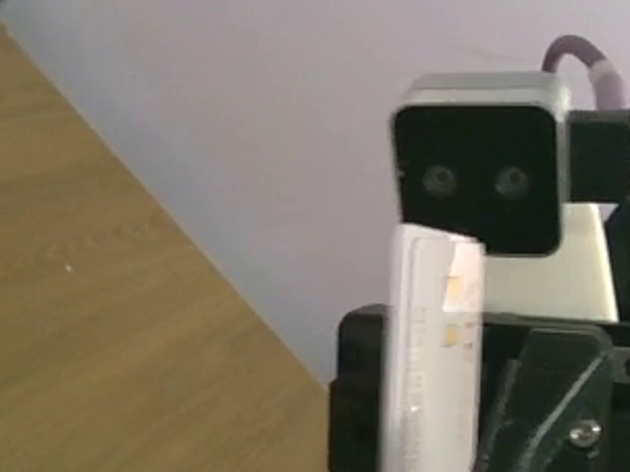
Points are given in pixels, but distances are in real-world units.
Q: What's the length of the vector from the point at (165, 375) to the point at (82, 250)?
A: 12.3 cm.
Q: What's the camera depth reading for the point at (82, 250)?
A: 66.8 cm.
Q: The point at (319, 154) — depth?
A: 76.6 cm.
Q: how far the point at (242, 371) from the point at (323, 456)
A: 10.0 cm.
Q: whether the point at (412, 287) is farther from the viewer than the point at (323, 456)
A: No.
